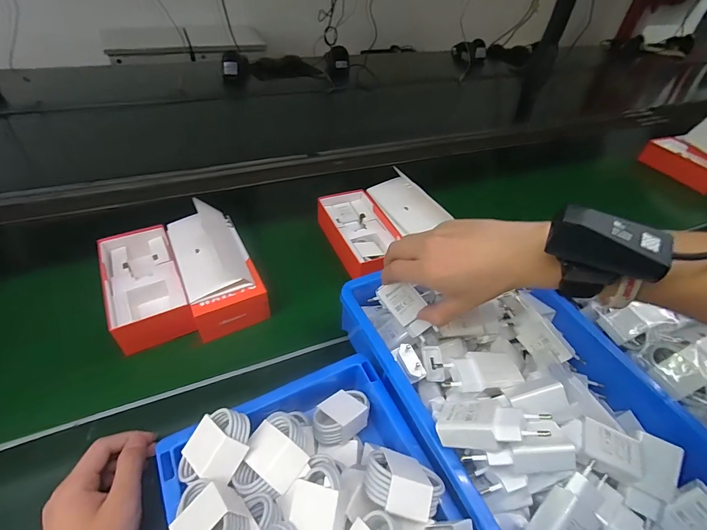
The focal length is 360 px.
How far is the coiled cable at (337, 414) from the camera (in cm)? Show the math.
Opposite edges: (312, 417), (368, 417)
True size: about 5.6 cm
Size in pixels = 368 - 312 = 56 px
Distance from the camera = focal length * true size / size in pixels = 360 * 5.6 / 56 = 36.0 cm
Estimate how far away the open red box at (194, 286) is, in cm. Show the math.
Opposite edges: (107, 325), (253, 261)
True size: about 21.8 cm
Size in pixels = sqrt((253 - 107)^2 + (325 - 261)^2) = 159 px
Distance from the camera = focal length * true size / size in pixels = 360 * 21.8 / 159 = 49.4 cm
